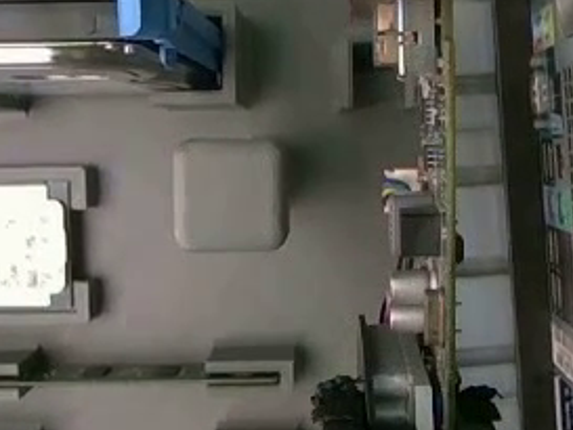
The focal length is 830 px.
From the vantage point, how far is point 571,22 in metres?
0.28

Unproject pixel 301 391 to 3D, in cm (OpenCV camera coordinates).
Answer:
(0.7, 7.6, 36.1)

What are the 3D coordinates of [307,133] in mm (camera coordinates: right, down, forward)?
(9, -35, 352)

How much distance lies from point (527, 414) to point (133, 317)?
0.17 metres

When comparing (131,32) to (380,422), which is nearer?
(380,422)

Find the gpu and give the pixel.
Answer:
[441,206]

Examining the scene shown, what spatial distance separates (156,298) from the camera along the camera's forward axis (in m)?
0.36

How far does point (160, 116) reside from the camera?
0.35 m

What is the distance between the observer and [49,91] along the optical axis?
1.046ft

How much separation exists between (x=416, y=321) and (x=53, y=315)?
23.3cm

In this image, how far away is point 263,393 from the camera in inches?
14.26

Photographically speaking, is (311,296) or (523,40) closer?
(523,40)

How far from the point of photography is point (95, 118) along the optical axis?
356 millimetres

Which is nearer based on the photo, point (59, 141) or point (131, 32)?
point (131, 32)

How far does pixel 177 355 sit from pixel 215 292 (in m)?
0.03

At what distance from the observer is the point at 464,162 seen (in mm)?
352

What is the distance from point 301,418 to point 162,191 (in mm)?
114

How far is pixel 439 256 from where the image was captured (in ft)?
0.50
